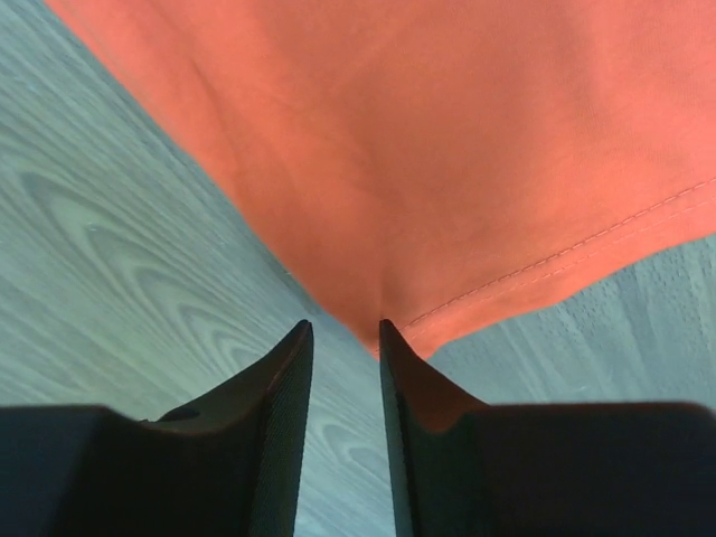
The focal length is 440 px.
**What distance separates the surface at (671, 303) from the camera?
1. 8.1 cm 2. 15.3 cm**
2

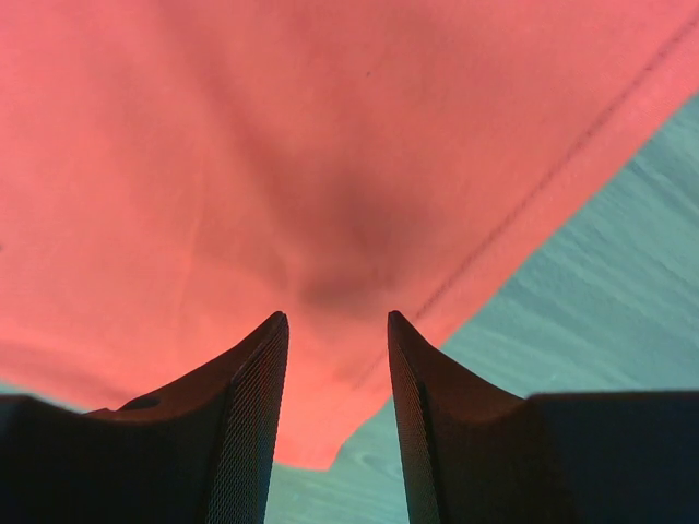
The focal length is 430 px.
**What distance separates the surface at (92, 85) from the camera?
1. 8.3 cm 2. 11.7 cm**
2

